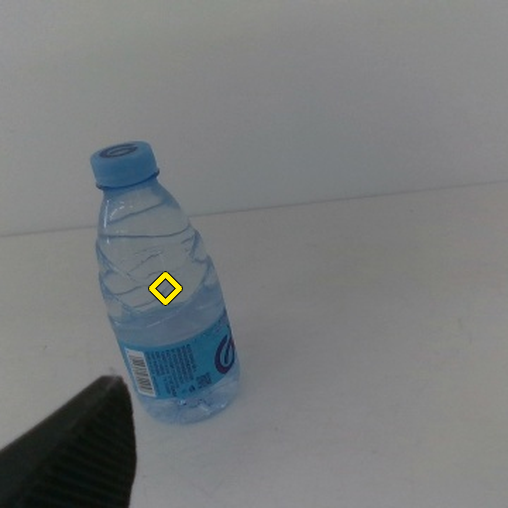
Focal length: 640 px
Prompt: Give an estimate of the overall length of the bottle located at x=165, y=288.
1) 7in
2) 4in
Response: 1

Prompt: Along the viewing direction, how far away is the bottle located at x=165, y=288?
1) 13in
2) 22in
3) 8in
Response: 1

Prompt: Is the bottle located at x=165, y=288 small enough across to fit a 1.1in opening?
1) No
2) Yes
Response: 1

